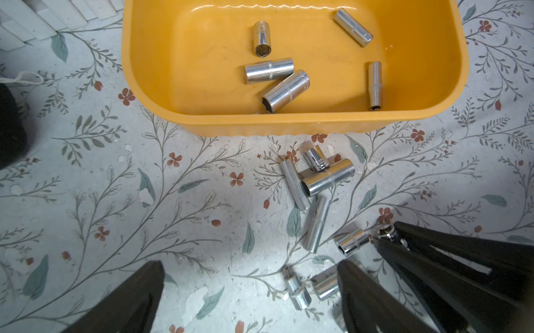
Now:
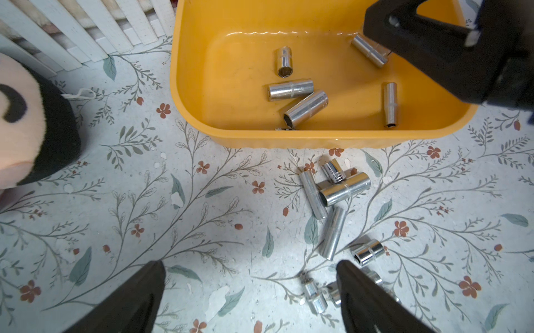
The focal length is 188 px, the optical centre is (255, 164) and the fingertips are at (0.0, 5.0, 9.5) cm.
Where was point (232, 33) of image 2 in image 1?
[202, 6]
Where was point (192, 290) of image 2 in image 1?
[167, 294]
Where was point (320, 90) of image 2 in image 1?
[301, 70]
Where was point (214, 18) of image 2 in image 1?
out of view
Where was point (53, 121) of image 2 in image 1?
out of view
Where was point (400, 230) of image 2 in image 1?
[384, 217]
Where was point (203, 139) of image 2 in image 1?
[174, 129]
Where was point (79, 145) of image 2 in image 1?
[25, 138]
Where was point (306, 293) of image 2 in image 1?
[289, 288]
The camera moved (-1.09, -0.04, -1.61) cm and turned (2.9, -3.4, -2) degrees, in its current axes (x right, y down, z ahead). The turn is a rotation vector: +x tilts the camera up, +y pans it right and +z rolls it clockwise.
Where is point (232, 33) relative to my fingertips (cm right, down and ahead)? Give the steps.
In image 1: (202, 6)
Lens distortion: small
Without the rotation = (202, 6) rotated by (-2.9, 3.4, 2) degrees = (221, 22)
Parallax in x = 221 - 232 = -11 px
Pixels from centre = 221 - 255 = -34 px
Depth = (focal length · move right - pixels from centre · move ahead) / parallax = (188 · (-1.09) - (-34) · (-1.61)) / (-11) = (-204.92 - 54.74) / (-11) = -259.66 / (-11) = 23.6 cm
Right of the camera ≈ -2.9 cm
Down from the camera ≈ -15.5 cm
Offset = (right, down, depth) - fingertips = (-2.9, -15.5, 23.6) - (0.0, 5.0, 9.5) = (-2.9, -20.5, 14.1) cm
Between the fingers? no
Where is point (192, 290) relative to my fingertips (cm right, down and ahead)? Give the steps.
In image 1: (167, 294)
Lens distortion: small
Without the rotation = (167, 294) rotated by (-2.9, 3.4, 2) degrees = (173, 302)
Parallax in x = 173 - 192 = -19 px
Pixels from centre = 173 - 255 = -82 px
Depth = (focal length · move right - pixels from centre · move ahead) / parallax = (188 · (-1.09) - (-82) · (-1.61)) / (-19) = (-204.92 - 132.02) / (-19) = -336.94 / (-19) = 17.7 cm
Right of the camera ≈ -5.9 cm
Down from the camera ≈ 11.1 cm
Offset = (right, down, depth) - fingertips = (-5.9, 11.1, 17.7) - (0.0, 5.0, 9.5) = (-5.9, 6.1, 8.2) cm
Between the fingers? no
